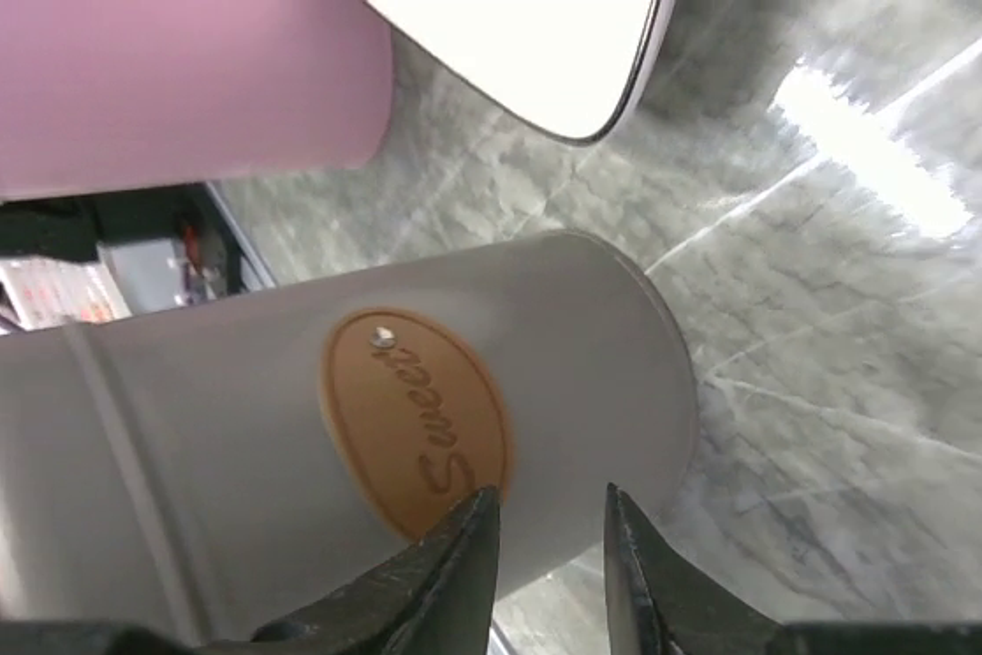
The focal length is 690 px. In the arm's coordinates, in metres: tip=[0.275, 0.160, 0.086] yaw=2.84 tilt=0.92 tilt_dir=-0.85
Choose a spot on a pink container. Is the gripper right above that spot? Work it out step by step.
Pink container: pixel (120, 92)
Going straight down, the gripper lands at: (749, 410)
Offset right in the image ≈ -0.169 m
Offset up in the image ≈ 0.082 m
Image right, in the arm's axes = (cos(yaw), sin(yaw)) = (cos(2.84), sin(2.84)) = (-0.955, 0.297)
Image up, in the arm's axes = (-sin(yaw), cos(yaw)) = (-0.297, -0.955)
Move = offset right · image right + offset up · image up = -0.169 · (-0.955, 0.297) + 0.082 · (-0.297, -0.955) = (0.137, -0.129) m
Goal = tip + move = (0.275, 0.160) + (0.137, -0.129) = (0.412, 0.031) m
Distance to move = √(0.137² + (-0.129)²) = 0.188 m
Lined up (within 0.02 m)? 0.188 ≥ 0.02, so no
